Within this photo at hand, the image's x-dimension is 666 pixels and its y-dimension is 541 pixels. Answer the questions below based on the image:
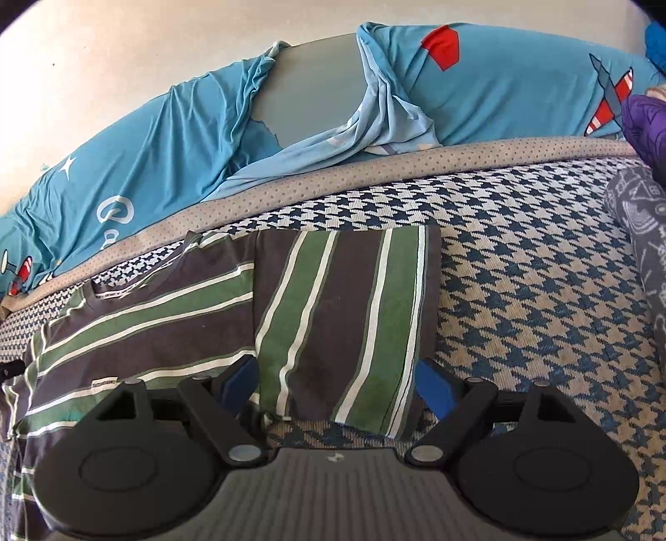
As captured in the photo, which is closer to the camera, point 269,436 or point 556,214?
point 269,436

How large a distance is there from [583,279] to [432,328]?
0.14 metres

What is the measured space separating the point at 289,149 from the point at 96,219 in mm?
311

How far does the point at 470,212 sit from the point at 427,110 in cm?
14.3

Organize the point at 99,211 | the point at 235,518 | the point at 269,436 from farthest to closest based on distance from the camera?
1. the point at 99,211
2. the point at 269,436
3. the point at 235,518

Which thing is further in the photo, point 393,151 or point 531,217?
point 393,151

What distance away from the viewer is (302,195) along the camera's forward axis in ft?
1.05

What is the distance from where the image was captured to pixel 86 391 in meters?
0.21

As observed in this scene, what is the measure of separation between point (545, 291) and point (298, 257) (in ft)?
0.65

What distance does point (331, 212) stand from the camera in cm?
29.9

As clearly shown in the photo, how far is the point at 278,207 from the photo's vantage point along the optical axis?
327 millimetres

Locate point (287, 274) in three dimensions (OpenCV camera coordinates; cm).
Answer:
(-3.8, -1.2, 25.2)

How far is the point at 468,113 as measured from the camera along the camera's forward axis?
0.987 ft

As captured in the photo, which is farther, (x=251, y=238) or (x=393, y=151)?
(x=393, y=151)

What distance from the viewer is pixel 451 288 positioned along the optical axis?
0.21 meters

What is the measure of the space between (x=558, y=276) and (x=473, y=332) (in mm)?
90

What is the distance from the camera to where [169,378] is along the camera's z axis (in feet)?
0.70

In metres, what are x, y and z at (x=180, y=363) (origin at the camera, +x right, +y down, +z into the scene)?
(-0.123, 0.059, 0.221)

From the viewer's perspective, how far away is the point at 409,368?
0.580ft

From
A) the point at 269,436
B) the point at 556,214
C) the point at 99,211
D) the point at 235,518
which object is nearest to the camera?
the point at 235,518

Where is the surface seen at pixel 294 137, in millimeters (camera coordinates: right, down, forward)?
(-46, -173, 322)

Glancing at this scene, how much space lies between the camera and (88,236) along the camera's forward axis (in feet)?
1.20

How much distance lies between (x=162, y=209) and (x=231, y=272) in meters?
0.18
